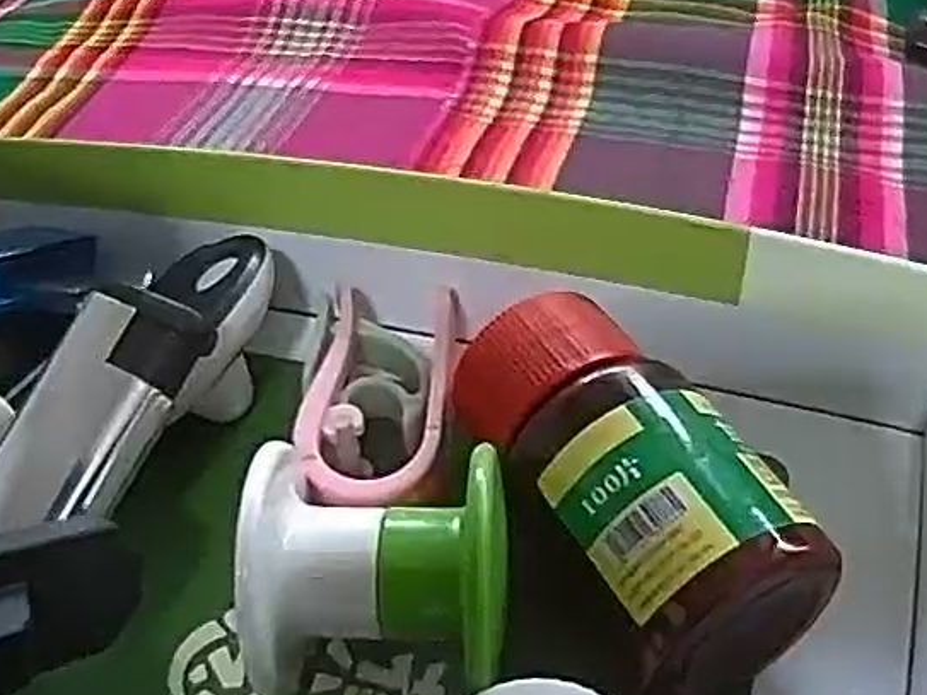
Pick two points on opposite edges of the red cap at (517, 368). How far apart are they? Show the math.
Real size ≈ 2.5 cm
Edge pixels: (454, 411), (605, 311)
Size in the image = √((605 − 454)² + (411 − 311)²) = 181 px
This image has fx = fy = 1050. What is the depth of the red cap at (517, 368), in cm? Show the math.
Depth = focal length × real size ÷ size in the image = 1050 × 2.5 ÷ 181 = 14.5 cm
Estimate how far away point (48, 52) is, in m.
0.262
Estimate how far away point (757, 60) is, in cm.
23.7
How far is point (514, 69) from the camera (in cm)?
24.0
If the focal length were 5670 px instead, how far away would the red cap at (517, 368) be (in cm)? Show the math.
Depth = focal length × real size ÷ size in the image = 5670 × 2.5 ÷ 181 = 78.3 cm
